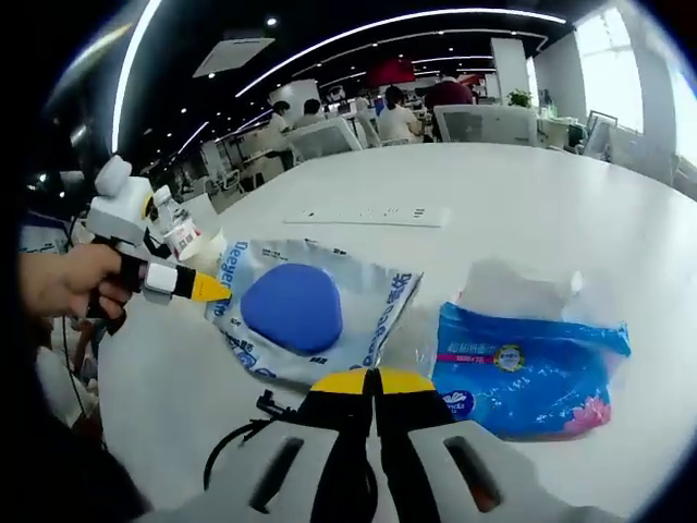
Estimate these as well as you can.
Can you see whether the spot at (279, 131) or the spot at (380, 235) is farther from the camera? The spot at (279, 131)
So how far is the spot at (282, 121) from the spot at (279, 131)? ~16.4 cm
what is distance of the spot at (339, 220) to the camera ~37.5 cm
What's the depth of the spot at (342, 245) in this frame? ~31.0 cm
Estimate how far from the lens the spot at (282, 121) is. ~270.7 cm
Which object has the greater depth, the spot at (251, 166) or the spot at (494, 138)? The spot at (251, 166)
